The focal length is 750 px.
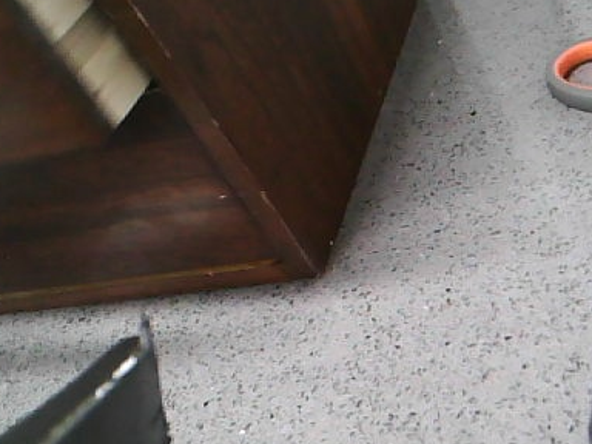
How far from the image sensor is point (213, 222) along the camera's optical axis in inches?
13.37

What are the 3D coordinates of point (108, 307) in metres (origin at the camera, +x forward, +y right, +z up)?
(0.418, -0.098, -0.045)

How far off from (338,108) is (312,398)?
5.83 inches

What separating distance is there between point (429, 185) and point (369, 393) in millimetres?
113

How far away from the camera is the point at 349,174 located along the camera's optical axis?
0.380m

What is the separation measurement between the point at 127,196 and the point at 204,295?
0.070m

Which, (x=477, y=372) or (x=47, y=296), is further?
(x=47, y=296)

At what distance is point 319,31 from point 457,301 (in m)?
0.154

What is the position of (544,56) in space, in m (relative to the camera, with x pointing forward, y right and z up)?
(0.387, 0.132, 0.088)

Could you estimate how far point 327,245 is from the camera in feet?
1.166

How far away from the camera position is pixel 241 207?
326mm

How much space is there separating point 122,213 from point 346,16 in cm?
15.4

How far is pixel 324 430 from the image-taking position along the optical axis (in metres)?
0.290

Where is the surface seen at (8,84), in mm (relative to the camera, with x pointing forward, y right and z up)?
(287, -104, 51)

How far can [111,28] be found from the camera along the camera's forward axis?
27.8 cm

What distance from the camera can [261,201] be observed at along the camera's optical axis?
320 mm

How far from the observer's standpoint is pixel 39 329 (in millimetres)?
437

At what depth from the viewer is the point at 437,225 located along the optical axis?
0.337 meters

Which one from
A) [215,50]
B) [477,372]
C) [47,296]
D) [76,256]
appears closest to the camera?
[477,372]

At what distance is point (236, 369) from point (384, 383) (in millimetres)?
74

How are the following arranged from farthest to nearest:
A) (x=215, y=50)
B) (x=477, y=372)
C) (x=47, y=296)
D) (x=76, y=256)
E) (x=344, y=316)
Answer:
(x=47, y=296) > (x=76, y=256) > (x=344, y=316) > (x=215, y=50) > (x=477, y=372)

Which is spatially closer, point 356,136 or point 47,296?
point 356,136

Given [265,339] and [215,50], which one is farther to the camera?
[265,339]
